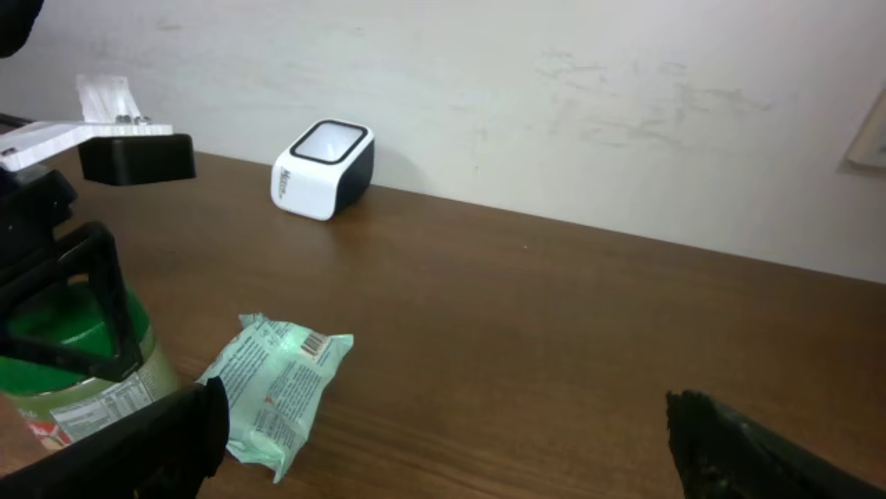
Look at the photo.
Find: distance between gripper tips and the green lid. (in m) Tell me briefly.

Estimated at 0.205 meters.

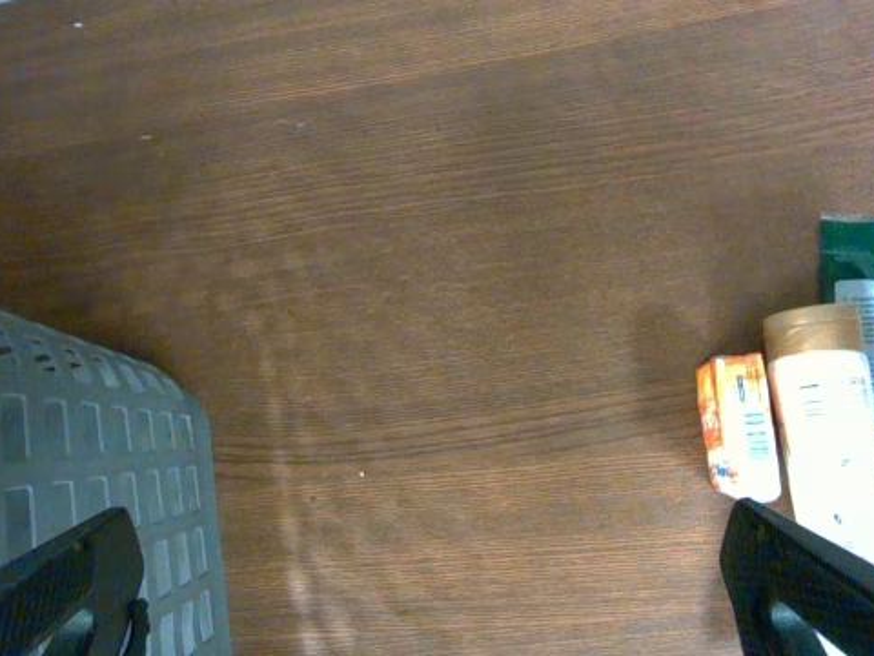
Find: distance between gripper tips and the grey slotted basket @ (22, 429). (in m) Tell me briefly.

Estimated at 0.205 meters.

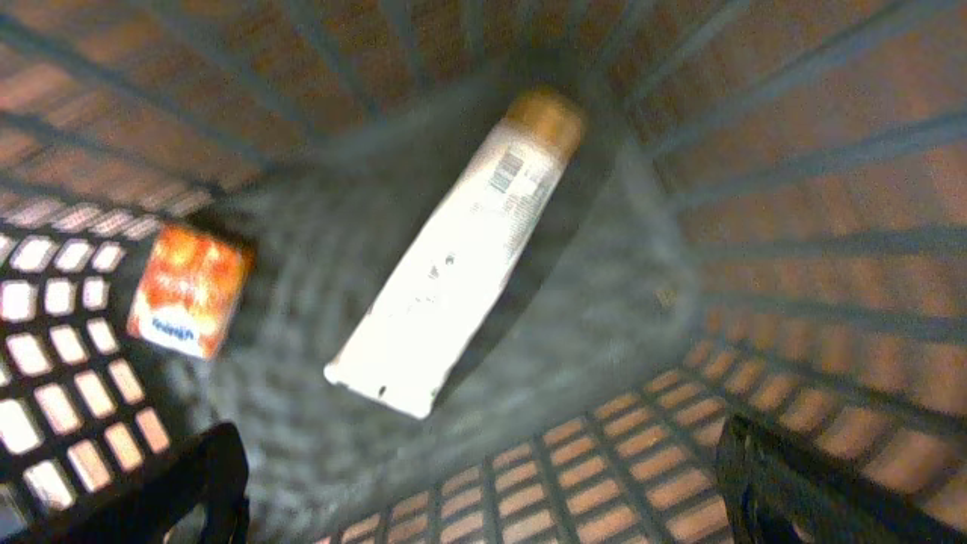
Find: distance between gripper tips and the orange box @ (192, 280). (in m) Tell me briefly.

Estimated at 0.275 meters.

